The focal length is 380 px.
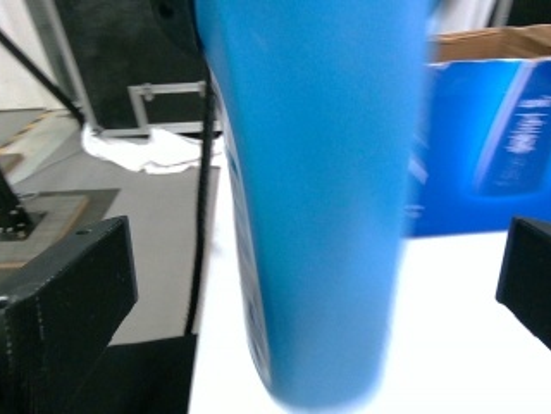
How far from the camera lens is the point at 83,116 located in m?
1.96

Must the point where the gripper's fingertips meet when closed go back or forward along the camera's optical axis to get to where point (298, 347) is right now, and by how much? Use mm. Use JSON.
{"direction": "back", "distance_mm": 33}

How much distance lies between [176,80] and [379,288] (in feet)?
5.98

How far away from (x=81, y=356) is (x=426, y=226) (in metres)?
0.32

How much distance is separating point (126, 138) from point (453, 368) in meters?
1.92

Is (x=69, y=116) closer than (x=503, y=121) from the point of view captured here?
No

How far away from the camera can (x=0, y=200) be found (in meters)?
1.38

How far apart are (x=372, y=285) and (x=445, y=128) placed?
0.853 ft

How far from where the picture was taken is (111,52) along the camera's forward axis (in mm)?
1658

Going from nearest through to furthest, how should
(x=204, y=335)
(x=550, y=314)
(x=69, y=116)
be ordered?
(x=550, y=314)
(x=204, y=335)
(x=69, y=116)

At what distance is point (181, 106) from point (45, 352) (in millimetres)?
1848

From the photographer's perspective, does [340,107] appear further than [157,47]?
No

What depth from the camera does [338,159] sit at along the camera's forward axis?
5.6cm

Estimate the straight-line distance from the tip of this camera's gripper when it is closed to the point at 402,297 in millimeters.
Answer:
222

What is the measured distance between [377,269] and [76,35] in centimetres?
193.1

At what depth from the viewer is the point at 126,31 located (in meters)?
1.61

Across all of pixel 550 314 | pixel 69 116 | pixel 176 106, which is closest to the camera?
pixel 550 314

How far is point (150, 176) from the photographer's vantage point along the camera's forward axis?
1.76 metres

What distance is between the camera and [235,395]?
9.69 inches

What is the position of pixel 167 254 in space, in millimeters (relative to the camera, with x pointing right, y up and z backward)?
(-377, -166, -1323)

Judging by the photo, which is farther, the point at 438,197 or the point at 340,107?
the point at 438,197

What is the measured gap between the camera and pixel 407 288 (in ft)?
1.01

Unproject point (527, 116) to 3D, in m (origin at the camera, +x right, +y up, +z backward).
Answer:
(0.197, 0.070, -0.286)

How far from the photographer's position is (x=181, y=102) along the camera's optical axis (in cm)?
179.1

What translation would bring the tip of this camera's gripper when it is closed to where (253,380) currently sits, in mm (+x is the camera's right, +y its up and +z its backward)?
(-25, -111, -141)

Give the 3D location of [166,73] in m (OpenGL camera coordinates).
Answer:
(-0.497, 0.609, -1.711)

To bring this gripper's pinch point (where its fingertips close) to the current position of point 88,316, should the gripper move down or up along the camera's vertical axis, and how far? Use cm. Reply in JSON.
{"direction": "down", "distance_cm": 1.9}
